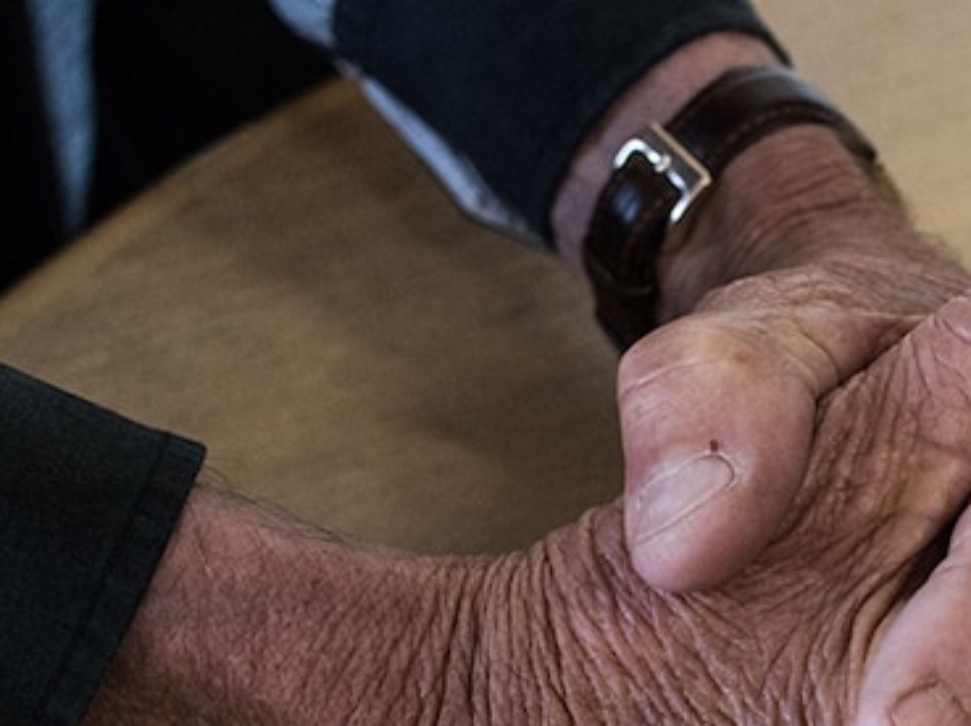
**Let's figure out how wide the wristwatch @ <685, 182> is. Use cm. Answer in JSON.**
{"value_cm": 1.8}

